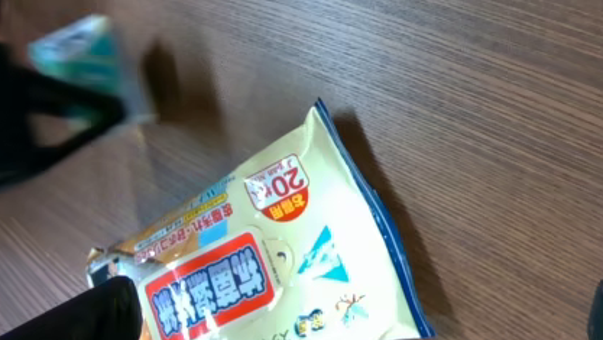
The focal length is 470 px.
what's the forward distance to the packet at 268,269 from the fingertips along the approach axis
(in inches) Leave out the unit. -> 5.4
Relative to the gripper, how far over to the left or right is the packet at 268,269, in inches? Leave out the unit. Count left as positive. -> 2.2
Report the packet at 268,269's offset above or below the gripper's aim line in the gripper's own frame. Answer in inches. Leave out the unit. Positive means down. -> 4.4
